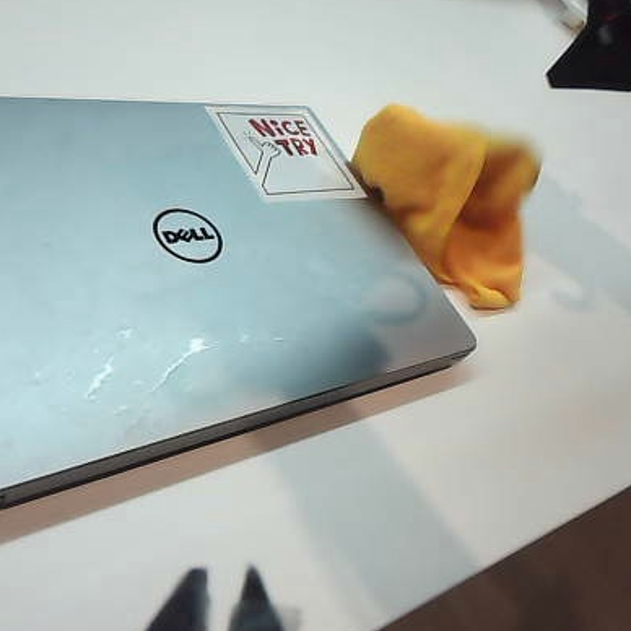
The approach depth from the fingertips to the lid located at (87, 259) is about 27.0 cm.
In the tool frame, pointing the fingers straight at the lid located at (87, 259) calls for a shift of 9.9 cm to the left and 8.1 cm down.
